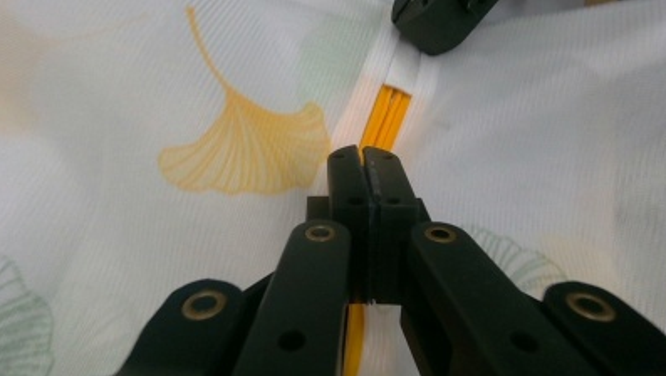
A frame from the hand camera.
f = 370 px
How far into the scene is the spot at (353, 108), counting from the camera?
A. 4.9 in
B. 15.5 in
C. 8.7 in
A
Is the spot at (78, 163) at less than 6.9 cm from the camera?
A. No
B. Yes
A
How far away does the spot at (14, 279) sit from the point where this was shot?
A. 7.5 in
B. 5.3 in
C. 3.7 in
C
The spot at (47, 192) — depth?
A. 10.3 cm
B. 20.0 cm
A
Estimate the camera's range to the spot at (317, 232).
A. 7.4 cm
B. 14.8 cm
A
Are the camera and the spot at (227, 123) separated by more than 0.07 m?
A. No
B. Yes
B
